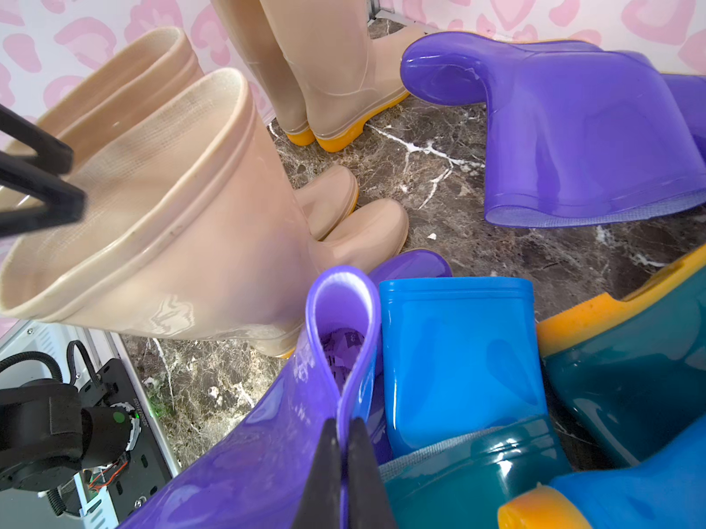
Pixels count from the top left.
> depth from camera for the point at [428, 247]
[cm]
38.8 cm
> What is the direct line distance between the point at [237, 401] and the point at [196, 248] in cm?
28.4 cm
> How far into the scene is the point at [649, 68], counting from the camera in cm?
29.5 cm
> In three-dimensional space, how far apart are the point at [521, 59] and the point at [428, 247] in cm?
22.6 cm
